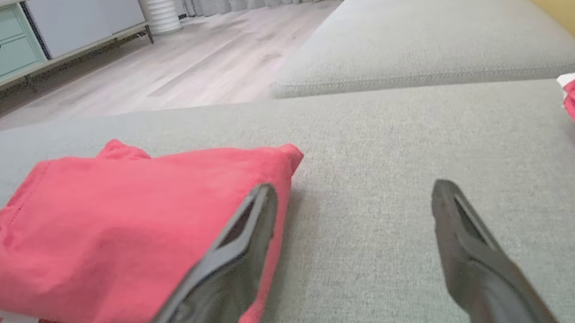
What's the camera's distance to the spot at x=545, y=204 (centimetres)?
Along the camera's viewing axis, the spot at x=545, y=204 is 21.9 cm out.
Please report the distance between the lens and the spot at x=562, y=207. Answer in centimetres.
In this image, the depth of the spot at x=562, y=207 is roughly 21.5 cm.
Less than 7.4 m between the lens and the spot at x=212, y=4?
Yes.
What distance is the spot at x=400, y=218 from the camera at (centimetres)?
The camera sees the spot at x=400, y=218 at a depth of 23.8 cm.
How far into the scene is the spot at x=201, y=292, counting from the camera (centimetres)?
The estimated depth of the spot at x=201, y=292 from the camera is 7.5 cm.
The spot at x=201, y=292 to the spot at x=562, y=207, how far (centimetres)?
A string stretched from the spot at x=201, y=292 to the spot at x=562, y=207 would measure 23.1 cm.
